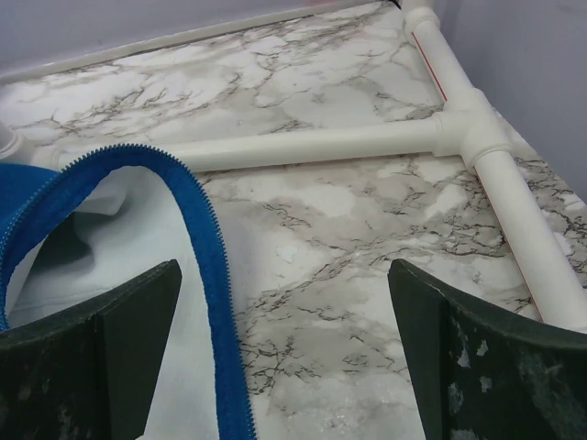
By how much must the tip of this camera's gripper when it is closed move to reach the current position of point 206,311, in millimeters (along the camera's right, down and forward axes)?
(-45, 30, 53)

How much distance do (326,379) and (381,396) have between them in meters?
0.031

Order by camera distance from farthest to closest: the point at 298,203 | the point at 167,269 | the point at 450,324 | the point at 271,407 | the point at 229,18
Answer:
the point at 229,18 > the point at 298,203 > the point at 271,407 > the point at 167,269 > the point at 450,324

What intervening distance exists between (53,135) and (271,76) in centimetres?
22.4

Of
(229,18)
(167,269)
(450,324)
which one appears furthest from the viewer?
(229,18)

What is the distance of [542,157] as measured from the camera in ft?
0.999

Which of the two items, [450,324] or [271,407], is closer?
[450,324]

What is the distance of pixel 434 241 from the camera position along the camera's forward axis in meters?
0.247

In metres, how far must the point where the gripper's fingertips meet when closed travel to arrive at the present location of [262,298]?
0.091

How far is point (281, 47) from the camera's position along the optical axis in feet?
1.332

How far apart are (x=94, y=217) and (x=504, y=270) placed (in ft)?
0.879

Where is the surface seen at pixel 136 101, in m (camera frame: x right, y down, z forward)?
(-0.166, -0.126, 0.370)

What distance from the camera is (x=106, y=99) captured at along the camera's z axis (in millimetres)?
377

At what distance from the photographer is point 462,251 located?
0.241 metres

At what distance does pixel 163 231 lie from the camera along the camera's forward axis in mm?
212

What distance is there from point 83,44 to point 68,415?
0.491 m

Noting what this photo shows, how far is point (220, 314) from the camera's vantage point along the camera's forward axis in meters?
0.205

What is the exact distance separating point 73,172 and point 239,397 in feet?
0.483

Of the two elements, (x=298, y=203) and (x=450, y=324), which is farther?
(x=298, y=203)

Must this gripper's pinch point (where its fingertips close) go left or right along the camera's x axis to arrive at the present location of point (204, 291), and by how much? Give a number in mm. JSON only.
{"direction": "left", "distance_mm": 46}

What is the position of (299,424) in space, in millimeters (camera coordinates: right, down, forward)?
(2, 108, 190)

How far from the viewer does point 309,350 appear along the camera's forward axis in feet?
0.696

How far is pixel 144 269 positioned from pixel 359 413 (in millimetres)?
141

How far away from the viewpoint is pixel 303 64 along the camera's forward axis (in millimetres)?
383

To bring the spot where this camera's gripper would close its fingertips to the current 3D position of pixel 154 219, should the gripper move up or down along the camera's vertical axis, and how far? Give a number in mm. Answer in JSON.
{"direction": "up", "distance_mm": 21}

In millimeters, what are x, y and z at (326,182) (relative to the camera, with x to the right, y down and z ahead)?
(24, -31, 284)

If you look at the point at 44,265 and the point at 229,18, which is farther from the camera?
the point at 229,18
